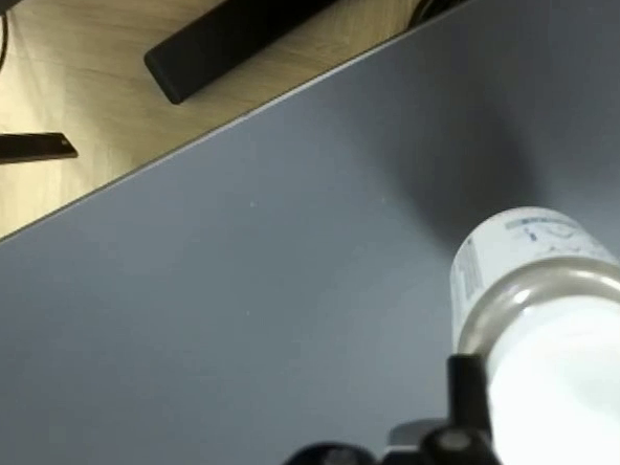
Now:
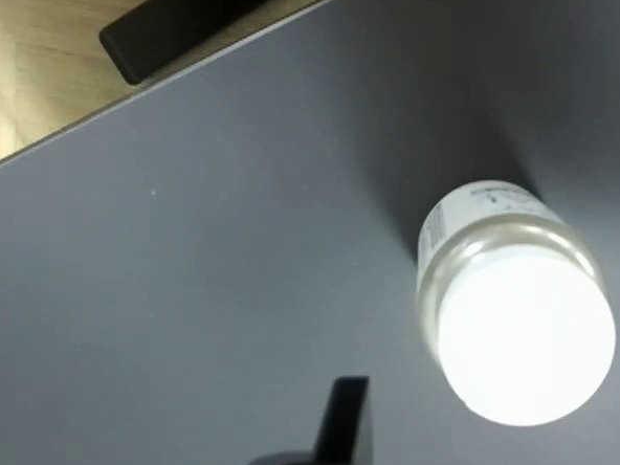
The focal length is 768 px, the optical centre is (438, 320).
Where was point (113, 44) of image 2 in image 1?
[157, 67]
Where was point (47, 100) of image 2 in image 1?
[94, 119]
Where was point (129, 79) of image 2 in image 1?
[172, 98]
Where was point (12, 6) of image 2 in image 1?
[62, 33]
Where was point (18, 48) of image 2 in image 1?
[67, 72]
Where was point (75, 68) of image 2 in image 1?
[121, 89]
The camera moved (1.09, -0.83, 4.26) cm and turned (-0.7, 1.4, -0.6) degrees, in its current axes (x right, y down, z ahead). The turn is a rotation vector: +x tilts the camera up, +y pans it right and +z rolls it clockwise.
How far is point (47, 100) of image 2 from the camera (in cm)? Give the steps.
Match in image 1: (94, 119)
Lens distortion: small
Corrected for the turn = (94, 119) rotated by (0.7, -1.4, 0.6) degrees = (72, 103)
Parallax in x = 72 - 47 = 25 px
Pixels from centre = 72 - 438 = -366 px
Depth = (focal length * move right - pixels from centre * move ahead) / parallax = (768 * 1.09 - (-366) * 4.26) / 25 = (837.12 - (-1559.16)) / 25 = 2396.28 / 25 = 95.9 cm
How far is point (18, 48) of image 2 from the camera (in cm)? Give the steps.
Match in image 1: (67, 72)
Lens distortion: small
Corrected for the turn = (67, 72) rotated by (0.7, -1.4, 0.6) degrees = (45, 54)
Parallax in x = 45 - 18 = 27 px
Pixels from centre = 45 - 438 = -393 px
Depth = (focal length * move right - pixels from centre * move ahead) / parallax = (768 * 1.09 - (-393) * 4.26) / 27 = (837.12 - (-1674.18)) / 27 = 2511.3 / 27 = 93.0 cm
